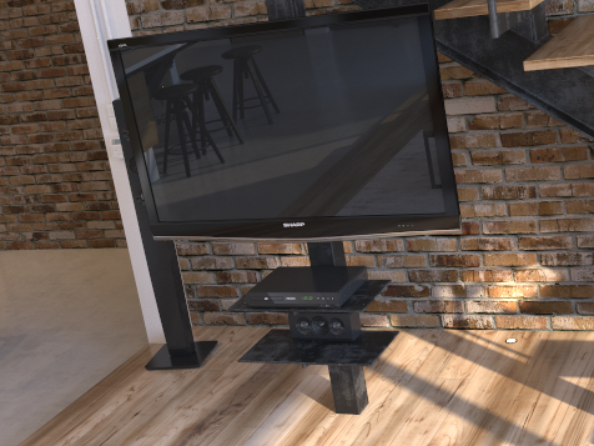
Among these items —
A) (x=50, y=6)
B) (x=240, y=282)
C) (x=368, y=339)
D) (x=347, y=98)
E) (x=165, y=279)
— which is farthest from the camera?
(x=50, y=6)

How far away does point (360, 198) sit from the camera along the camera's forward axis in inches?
147

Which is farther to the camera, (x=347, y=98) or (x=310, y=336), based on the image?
(x=310, y=336)

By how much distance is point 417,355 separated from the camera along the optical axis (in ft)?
15.1

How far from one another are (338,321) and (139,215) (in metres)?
1.25

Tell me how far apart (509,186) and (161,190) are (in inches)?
56.2

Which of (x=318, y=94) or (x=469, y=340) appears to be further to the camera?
(x=469, y=340)

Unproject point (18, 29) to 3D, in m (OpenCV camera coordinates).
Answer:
(-1.87, -1.30, 7.45)

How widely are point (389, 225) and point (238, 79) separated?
0.71m

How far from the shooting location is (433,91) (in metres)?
3.47

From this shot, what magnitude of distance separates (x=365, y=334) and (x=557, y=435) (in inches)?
29.8

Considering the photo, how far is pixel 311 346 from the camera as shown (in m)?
3.98

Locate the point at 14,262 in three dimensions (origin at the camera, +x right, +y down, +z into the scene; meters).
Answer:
(-1.98, 0.28, 7.77)

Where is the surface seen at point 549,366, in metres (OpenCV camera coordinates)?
(0.98, 0.56, 4.29)

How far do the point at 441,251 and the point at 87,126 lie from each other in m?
3.50

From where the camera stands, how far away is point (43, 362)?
5.82 m

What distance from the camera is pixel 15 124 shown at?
7.72 m

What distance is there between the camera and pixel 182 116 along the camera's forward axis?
3.90m

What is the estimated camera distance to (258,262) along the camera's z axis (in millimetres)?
5115

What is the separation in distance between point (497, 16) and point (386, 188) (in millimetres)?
700

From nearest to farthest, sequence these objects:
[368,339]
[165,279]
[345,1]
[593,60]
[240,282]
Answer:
1. [593,60]
2. [368,339]
3. [345,1]
4. [165,279]
5. [240,282]

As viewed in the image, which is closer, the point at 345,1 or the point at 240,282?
the point at 345,1

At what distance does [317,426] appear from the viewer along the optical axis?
414 centimetres
